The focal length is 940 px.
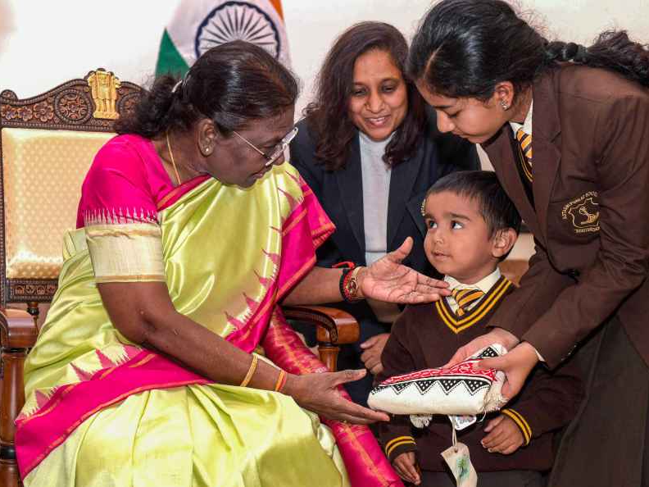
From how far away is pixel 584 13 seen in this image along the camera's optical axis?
444cm

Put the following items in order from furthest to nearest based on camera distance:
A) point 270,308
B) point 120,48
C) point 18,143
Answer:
point 120,48 → point 18,143 → point 270,308

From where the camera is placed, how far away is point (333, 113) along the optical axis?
3148 mm

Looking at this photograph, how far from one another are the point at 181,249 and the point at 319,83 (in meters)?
1.10

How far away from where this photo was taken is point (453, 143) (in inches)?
126

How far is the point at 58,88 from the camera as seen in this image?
3.11 meters

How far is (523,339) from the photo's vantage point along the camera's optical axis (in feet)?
7.19

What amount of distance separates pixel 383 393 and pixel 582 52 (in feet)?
2.99

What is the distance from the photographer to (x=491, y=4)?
215 centimetres

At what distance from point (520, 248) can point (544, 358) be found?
2414 millimetres

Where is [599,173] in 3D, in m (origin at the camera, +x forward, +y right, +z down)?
(2.11, 0.62, -0.16)

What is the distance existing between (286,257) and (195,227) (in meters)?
0.31

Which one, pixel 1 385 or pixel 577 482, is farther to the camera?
pixel 1 385

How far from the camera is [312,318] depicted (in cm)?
269

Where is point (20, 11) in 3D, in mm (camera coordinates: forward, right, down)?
(3829, -1227, -939)

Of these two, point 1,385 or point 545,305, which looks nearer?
point 545,305

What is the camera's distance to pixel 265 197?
8.38 ft

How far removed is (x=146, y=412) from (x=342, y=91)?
4.64ft

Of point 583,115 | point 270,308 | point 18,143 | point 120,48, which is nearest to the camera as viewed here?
point 583,115

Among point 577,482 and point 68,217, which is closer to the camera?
point 577,482

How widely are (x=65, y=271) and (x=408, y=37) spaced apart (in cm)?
227

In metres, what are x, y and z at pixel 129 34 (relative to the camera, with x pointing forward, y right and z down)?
(3.95, -0.82, -0.87)

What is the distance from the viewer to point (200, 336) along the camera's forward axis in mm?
2205
